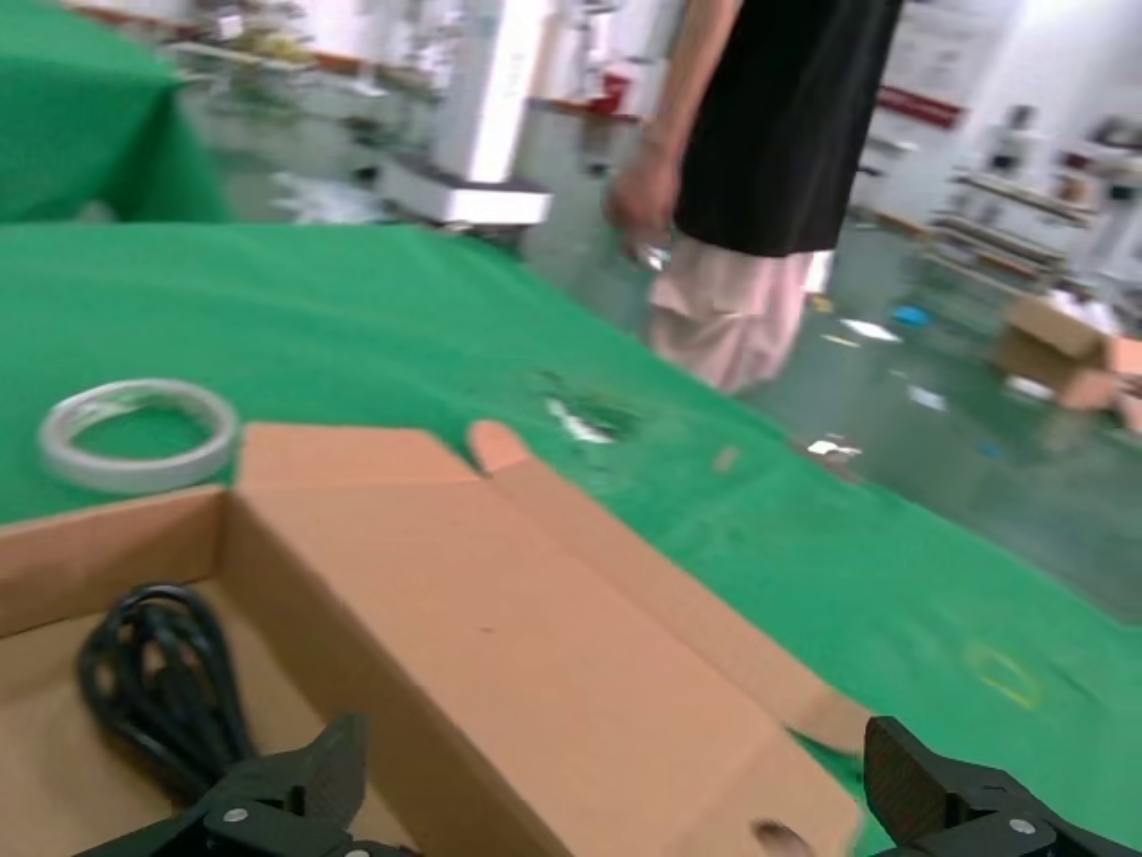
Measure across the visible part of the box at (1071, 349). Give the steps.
Physical span ~ 34.5 cm
Opposite edges: (1054, 389), (1084, 322)
Span in the image = sqrt((1084 - 1054)**2 + (389 - 322)**2) = 73 px
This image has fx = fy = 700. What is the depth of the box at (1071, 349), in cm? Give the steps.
Distance = focal length * physical span / span in the image = 700 * 34.5 / 73 = 330.8 cm
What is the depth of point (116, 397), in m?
0.413
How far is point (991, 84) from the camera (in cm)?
450.3
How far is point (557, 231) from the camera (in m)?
3.336
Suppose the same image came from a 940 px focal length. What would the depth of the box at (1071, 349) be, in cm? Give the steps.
Distance = focal length * physical span / span in the image = 940 * 34.5 / 73 = 444.2 cm
